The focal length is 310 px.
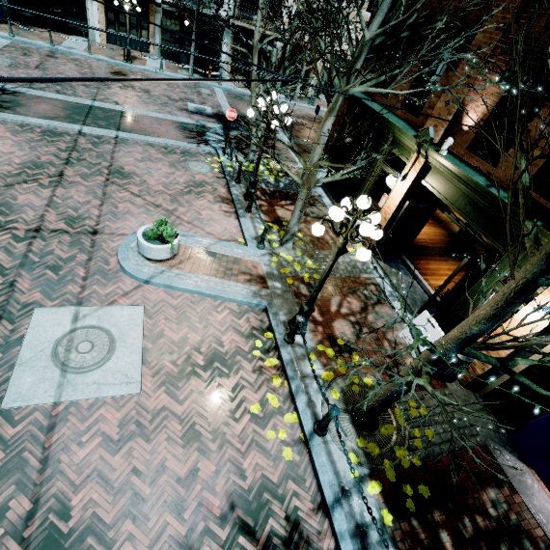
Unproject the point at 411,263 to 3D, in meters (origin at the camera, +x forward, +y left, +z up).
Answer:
(11.23, -4.91, 0.41)

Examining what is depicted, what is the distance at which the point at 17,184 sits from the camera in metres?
8.71

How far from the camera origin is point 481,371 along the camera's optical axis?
24.0ft

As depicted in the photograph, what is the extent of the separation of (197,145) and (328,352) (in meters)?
11.3

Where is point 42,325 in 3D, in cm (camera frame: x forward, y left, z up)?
(599, 456, -99)

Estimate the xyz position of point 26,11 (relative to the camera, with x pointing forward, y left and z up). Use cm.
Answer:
(309, 258, 275)

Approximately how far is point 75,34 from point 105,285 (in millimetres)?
24686

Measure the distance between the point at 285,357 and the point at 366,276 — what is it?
4.47m

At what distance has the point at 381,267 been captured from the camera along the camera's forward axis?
10.5 m

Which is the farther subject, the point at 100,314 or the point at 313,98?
the point at 313,98

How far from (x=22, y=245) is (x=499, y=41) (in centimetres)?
1190

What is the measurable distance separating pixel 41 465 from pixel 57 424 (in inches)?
22.9

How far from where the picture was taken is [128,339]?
6.30 metres

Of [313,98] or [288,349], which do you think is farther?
[313,98]

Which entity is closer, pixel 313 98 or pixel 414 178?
pixel 414 178

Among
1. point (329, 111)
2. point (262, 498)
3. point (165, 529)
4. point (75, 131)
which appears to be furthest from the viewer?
point (75, 131)

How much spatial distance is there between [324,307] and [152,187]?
23.3ft

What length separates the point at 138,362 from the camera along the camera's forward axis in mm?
6012

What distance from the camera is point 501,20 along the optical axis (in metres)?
6.77

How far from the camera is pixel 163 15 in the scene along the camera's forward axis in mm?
21838

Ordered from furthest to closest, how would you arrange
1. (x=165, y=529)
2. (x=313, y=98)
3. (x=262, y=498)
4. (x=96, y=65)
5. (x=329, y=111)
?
(x=313, y=98), (x=96, y=65), (x=329, y=111), (x=262, y=498), (x=165, y=529)

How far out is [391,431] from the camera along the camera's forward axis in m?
6.32

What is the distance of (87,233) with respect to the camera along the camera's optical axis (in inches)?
319
